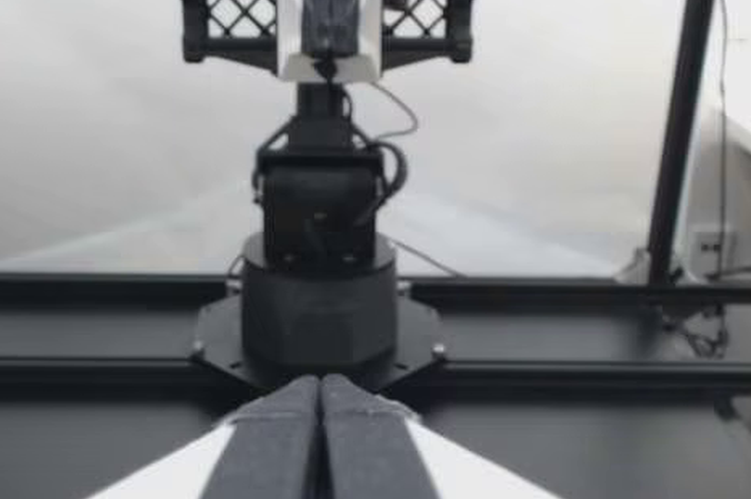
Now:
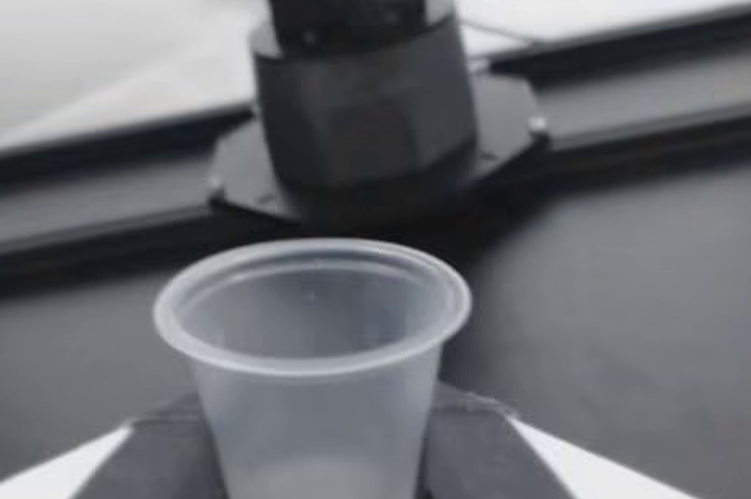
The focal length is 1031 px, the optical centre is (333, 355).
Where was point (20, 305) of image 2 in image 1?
[34, 411]
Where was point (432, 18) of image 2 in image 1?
[379, 263]
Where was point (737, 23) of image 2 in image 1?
[593, 292]
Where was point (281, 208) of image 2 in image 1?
[245, 374]
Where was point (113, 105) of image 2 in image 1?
[107, 250]
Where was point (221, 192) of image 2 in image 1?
[201, 353]
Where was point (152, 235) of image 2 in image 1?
[142, 375]
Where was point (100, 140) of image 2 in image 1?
[100, 283]
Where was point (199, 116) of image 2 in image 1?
[182, 280]
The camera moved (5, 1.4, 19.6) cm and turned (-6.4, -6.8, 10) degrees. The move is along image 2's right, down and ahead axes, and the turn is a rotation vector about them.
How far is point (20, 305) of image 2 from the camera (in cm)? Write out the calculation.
Match in image 1: (34, 411)
Lens distortion: small
Without the rotation = (34, 411) rotated by (6.4, 6.8, -10) degrees = (167, 335)
Shift in x = 167 - 20 = 147 px
Pixels from centre = 167 - 333 = -166 px
Depth = (focal length · move right - pixels from centre · move ahead) / shift = (1031 · 5 - (-166) · 19.6) / 147 = (5155 - (-3253.6)) / 147 = 8408.6 / 147 = 57.2 cm
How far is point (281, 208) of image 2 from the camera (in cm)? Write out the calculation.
Match in image 1: (245, 374)
Lens distortion: small
Without the rotation = (245, 374) rotated by (6.4, 6.8, -10) degrees = (362, 263)
Shift in x = 362 - 281 = 81 px
Pixels from centre = 362 - 333 = 29 px
Depth = (focal length · move right - pixels from centre · move ahead) / shift = (1031 · 5 - 29 · 19.6) / 81 = (5155 - 568.4) / 81 = 4586.6 / 81 = 56.6 cm
